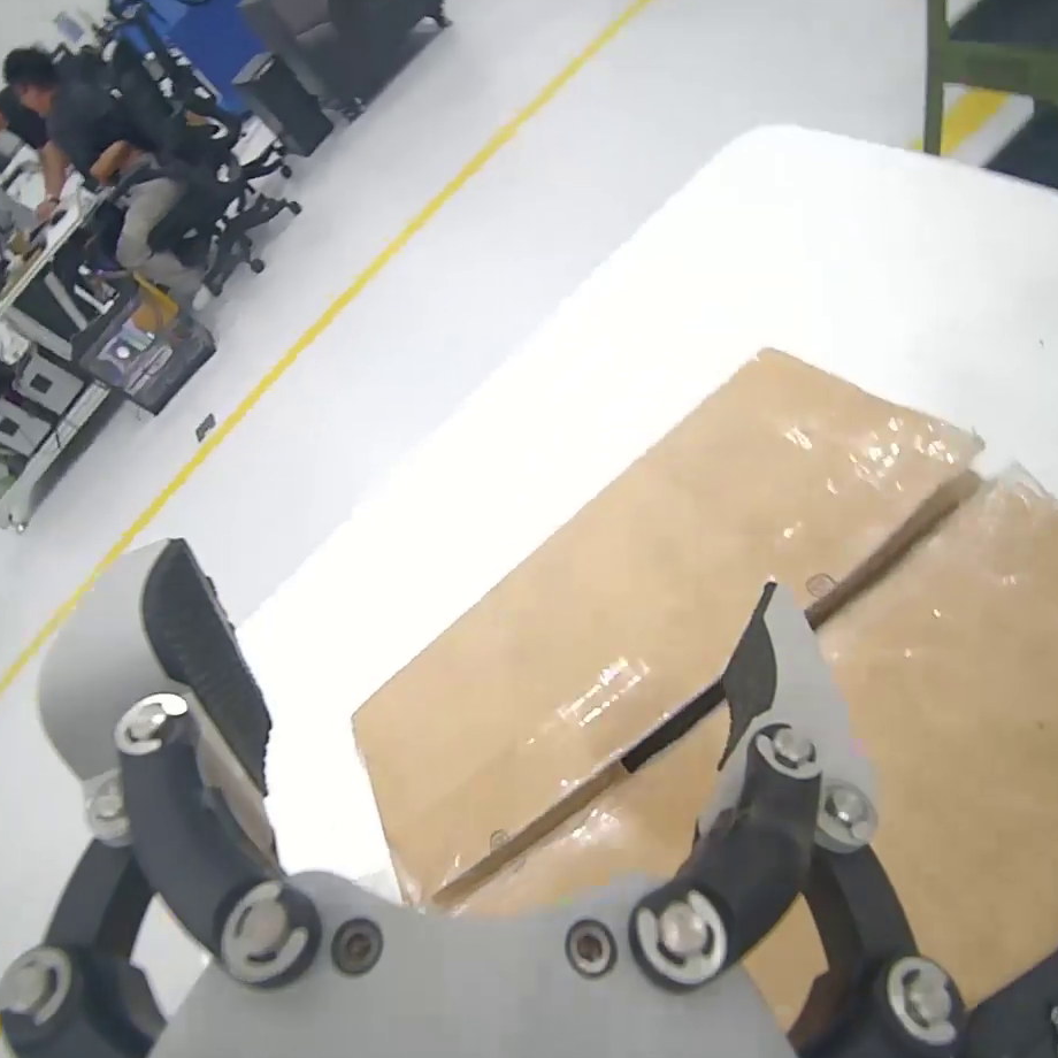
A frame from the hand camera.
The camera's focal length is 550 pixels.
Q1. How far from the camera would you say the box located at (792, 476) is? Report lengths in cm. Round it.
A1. roughly 25 centimeters

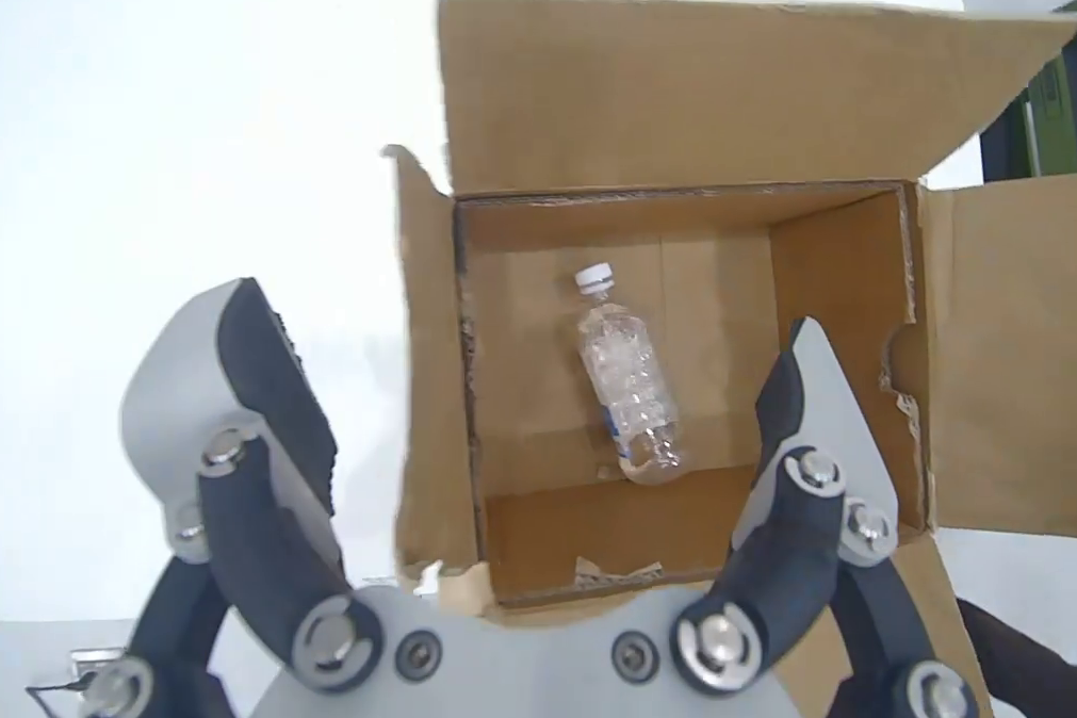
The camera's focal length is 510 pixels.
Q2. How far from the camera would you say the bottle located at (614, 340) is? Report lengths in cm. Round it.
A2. roughly 41 centimeters

